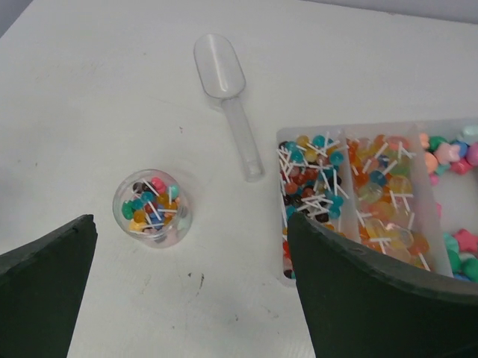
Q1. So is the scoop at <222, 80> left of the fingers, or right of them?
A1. right

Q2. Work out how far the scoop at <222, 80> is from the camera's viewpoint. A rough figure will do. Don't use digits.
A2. forty-seven centimetres

